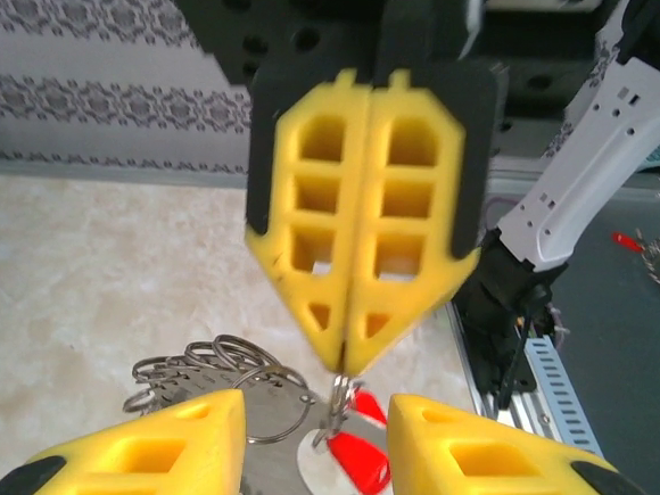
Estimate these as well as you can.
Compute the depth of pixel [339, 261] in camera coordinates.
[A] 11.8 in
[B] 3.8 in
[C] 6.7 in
B
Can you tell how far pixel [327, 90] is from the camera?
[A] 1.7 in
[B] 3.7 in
B
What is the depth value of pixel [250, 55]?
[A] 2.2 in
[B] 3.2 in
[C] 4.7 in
C
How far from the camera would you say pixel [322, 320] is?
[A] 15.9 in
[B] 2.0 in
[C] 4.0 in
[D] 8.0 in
C
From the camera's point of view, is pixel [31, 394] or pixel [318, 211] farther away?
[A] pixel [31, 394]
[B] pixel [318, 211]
A
